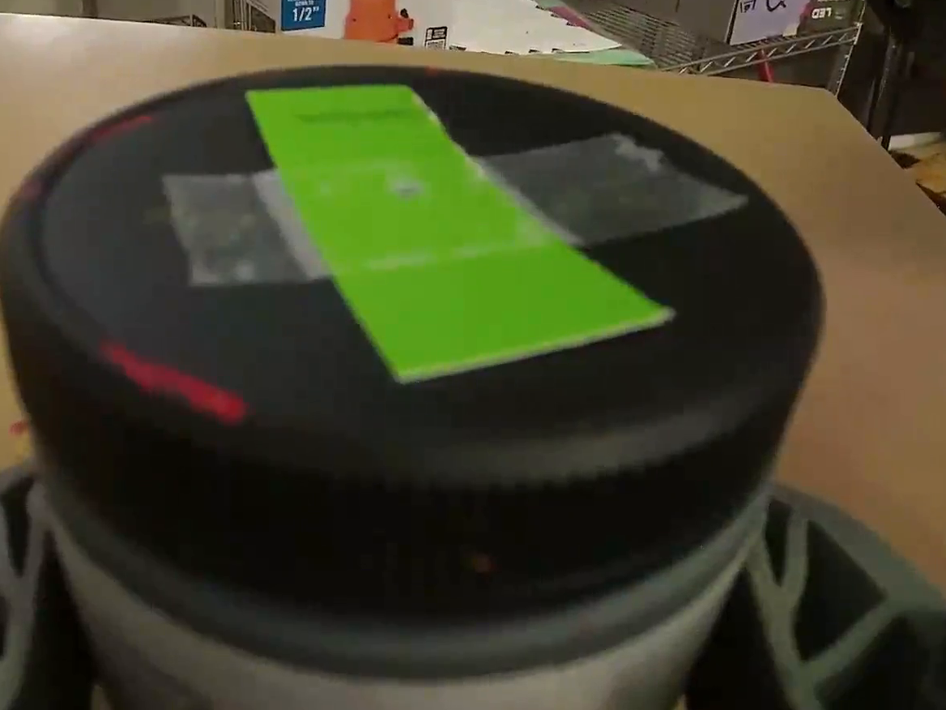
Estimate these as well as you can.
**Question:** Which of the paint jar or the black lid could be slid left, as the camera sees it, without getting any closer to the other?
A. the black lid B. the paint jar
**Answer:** A

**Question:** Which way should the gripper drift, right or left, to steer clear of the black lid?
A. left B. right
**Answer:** B

